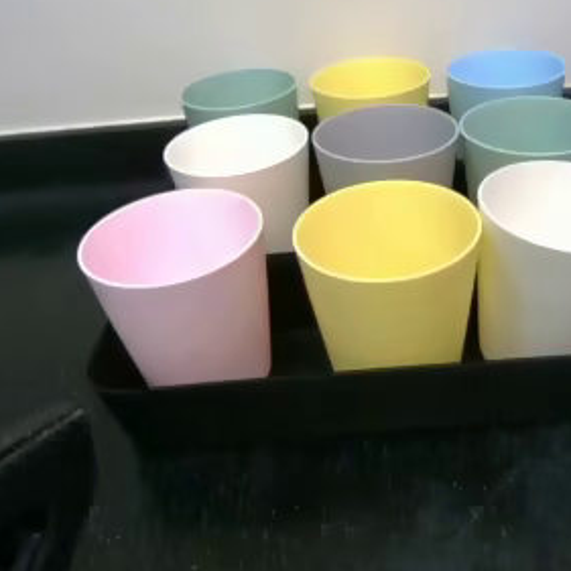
Q: Pulling the pink cup @ (x=171, y=252) to centre it in the picture: is the leading edge its left or right side?
A: right
Q: For a viewer looking at a mirror reflection of this photo, which item sits on the left-hand side, the yellow cup @ (x=389, y=234) or the pink cup @ (x=171, y=252)?
A: the yellow cup
